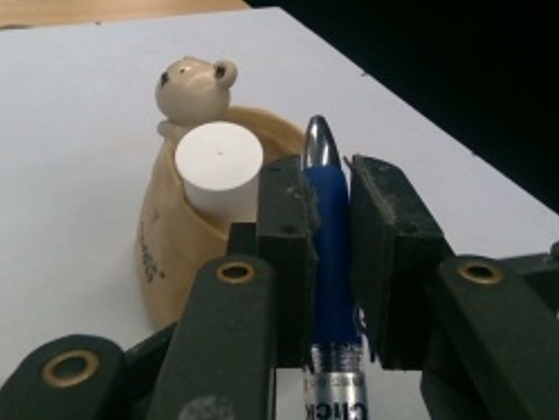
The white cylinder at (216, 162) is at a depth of fifteen centimetres.
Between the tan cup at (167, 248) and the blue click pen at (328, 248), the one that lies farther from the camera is the tan cup.
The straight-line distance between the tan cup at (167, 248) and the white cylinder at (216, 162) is four centimetres.
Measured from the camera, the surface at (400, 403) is twenty-two centimetres away.
